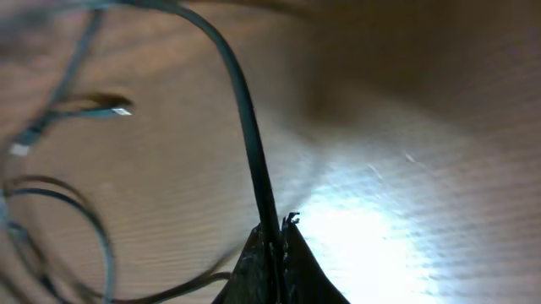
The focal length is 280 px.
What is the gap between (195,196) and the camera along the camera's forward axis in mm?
172

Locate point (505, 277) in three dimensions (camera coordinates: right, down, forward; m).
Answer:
(0.113, 0.060, 0.129)

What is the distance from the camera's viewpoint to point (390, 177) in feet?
0.44

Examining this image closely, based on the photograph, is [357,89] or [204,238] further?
[204,238]

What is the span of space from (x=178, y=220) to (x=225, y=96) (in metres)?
0.09

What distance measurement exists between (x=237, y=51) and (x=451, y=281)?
0.528ft

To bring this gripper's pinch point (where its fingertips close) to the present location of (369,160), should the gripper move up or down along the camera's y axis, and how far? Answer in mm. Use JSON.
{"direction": "up", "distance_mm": 30}

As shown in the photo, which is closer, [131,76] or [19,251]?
[131,76]

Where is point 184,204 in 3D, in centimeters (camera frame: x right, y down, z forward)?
(-5.3, 3.5, 17.7)

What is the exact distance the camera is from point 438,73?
119 mm

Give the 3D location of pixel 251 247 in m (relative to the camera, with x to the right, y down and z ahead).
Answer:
(-0.005, 0.029, 0.082)

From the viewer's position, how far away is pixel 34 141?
8.12 inches

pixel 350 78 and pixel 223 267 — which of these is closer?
pixel 350 78

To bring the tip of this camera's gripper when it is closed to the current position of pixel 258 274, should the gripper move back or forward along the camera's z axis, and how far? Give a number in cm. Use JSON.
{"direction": "back", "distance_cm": 2.8}

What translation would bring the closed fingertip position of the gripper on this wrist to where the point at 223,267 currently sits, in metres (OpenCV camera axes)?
(-0.029, 0.042, 0.084)

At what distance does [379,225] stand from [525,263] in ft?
0.21

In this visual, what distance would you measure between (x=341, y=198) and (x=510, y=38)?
9.7cm

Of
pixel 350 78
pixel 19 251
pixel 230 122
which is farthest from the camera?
pixel 19 251

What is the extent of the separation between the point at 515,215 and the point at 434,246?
36mm

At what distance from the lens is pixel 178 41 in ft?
0.50

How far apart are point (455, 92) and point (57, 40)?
0.23 metres

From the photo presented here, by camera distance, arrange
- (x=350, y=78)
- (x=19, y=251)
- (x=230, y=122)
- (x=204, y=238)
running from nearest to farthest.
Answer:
1. (x=350, y=78)
2. (x=230, y=122)
3. (x=204, y=238)
4. (x=19, y=251)

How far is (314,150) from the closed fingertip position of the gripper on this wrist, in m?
0.06

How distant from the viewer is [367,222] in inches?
5.64

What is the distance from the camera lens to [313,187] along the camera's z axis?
0.15 meters

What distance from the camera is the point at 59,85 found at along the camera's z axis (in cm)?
18.6

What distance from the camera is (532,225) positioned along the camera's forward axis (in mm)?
121
